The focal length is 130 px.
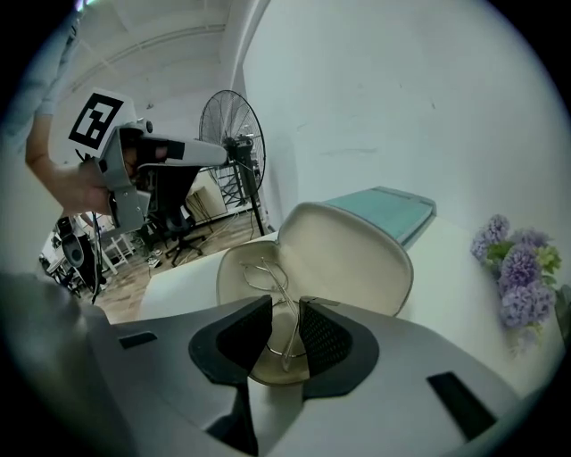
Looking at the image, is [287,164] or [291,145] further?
[287,164]

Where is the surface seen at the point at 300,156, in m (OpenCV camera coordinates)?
(0.076, -0.387, 0.677)

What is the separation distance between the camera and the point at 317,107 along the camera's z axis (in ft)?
1.428

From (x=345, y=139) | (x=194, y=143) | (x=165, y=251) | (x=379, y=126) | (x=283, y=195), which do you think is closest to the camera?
(x=194, y=143)

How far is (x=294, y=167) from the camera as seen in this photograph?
77.0 centimetres

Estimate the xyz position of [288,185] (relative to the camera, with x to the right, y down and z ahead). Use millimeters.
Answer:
(17, -304, 924)

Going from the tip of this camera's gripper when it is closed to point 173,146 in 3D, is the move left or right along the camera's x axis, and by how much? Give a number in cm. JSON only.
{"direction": "left", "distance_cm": 11.5}

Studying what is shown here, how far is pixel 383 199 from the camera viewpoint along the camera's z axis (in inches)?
10.23

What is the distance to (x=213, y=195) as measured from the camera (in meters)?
2.262

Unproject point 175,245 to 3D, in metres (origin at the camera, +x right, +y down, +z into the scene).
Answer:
(-1.548, 0.233, 1.570)

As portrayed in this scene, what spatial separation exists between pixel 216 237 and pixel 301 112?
1.913 metres

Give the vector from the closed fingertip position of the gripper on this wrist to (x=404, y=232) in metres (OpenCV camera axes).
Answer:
(0.178, -0.047, 0.051)

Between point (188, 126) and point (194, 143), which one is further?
point (188, 126)

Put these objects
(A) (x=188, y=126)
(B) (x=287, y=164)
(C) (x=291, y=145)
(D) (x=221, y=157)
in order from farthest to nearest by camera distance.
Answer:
(A) (x=188, y=126), (B) (x=287, y=164), (C) (x=291, y=145), (D) (x=221, y=157)

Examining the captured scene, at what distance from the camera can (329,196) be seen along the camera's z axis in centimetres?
58.1

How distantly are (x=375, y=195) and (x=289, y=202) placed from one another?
0.758 meters

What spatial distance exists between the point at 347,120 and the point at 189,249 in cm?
212.0

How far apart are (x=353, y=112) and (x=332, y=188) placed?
0.298 meters

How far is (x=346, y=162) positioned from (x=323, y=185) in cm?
17.3

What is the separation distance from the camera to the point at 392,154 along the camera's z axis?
28.1cm

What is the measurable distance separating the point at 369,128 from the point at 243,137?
2.690 ft

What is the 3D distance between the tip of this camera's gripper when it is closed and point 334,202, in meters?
0.221

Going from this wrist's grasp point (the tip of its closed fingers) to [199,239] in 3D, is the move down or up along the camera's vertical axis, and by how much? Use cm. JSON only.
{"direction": "down", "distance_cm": 11.5}

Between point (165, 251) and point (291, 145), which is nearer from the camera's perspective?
point (291, 145)

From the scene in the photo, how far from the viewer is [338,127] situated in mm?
396

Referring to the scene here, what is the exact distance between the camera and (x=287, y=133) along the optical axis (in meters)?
0.700

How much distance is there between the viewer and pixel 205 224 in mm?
2298
